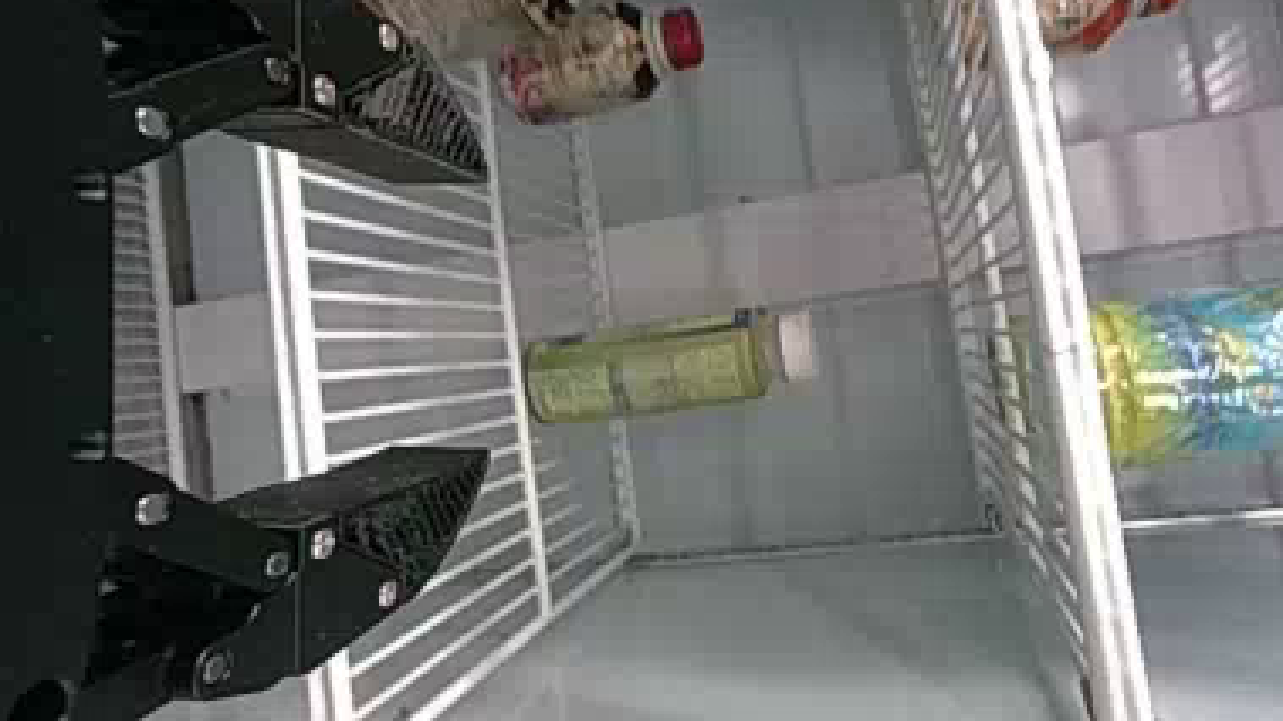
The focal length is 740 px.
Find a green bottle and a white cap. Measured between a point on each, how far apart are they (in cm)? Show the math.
Green bottle: pixel (671, 367), depth ≈ 42.9 cm
White cap: pixel (793, 323), depth ≈ 42.9 cm
Difference in the image plane ≈ 7.5 cm
Depth difference = 42.9 − 42.9 = 0.0 cm
Total distance = √(difference in the image plane² + depth difference²) = √(7.5² + 0.0²) = 7.5 cm
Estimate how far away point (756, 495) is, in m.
0.602
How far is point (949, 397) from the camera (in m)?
0.568
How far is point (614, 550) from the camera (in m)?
0.583
